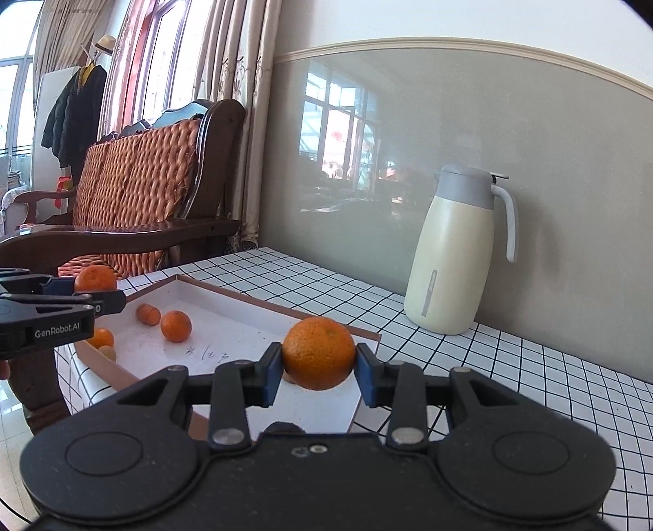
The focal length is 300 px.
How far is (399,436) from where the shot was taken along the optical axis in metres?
0.057

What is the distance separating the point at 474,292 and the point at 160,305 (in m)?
0.505

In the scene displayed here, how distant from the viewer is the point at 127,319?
0.368 m

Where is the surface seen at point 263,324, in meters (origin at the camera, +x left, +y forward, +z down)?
(0.079, 0.425, 0.066)

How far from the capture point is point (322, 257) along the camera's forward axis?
776mm

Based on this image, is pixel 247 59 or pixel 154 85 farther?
pixel 154 85

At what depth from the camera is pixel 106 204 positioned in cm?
108.4

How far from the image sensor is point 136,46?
136.9 cm

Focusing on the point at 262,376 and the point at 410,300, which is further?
the point at 410,300

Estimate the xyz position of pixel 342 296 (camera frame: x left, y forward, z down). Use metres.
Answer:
(-0.046, 0.589, 0.037)

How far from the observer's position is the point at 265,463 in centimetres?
4.9

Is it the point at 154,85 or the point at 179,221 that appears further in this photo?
the point at 154,85

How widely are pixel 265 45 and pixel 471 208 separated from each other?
2.348 ft

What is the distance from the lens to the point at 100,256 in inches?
42.23

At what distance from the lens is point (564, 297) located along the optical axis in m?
0.446

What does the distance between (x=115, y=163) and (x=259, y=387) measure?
1475mm

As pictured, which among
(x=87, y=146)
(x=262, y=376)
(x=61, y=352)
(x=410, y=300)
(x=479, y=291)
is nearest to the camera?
(x=262, y=376)

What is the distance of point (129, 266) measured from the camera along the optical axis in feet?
2.898

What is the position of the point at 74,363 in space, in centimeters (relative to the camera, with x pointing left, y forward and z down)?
(31.4, 28.7, 11.1)

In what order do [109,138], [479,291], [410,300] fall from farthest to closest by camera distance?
[109,138] → [410,300] → [479,291]

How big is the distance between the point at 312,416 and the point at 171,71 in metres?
1.775

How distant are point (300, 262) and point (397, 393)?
0.677 meters

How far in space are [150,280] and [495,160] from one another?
709mm
